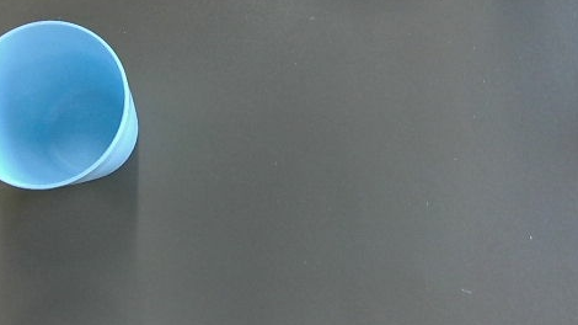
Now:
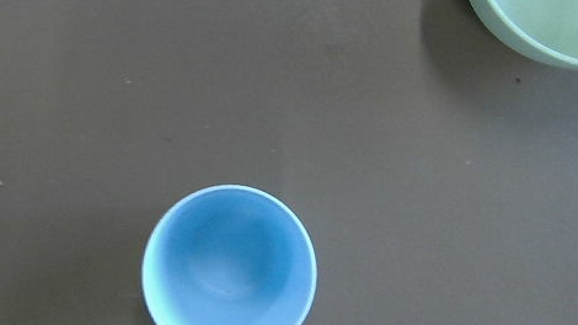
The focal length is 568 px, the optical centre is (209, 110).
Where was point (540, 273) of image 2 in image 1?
[392, 112]
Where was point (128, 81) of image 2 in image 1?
out of view
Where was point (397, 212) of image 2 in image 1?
[250, 73]
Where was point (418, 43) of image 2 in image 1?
out of view
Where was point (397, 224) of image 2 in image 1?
[251, 85]
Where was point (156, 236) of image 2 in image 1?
out of view
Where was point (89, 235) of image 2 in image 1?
out of view
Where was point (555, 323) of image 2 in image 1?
[412, 156]
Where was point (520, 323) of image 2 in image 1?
[379, 161]
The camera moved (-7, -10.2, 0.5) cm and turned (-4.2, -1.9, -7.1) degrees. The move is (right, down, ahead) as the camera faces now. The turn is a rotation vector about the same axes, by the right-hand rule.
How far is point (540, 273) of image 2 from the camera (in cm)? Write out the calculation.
Same point in image 1: (392, 112)
Lens distortion: small
Without the rotation = (392, 112) rotated by (4.2, 1.9, 7.1) degrees = (414, 94)
Shift in y = 94 - 273 = -179 px
Pixels from centre = 94 - 110 = -16 px
Depth = (focal length * move down - pixels from centre * move ahead) / shift = (568 * (-10.2) - (-16) * 0.5) / (-179) = (-5793.6 - (-8)) / (-179) = -5785.6 / (-179) = 32.3 cm
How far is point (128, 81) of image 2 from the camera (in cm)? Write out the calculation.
Same point in image 1: out of view, so can't triangulate
Depth by eye: about 35.0 cm
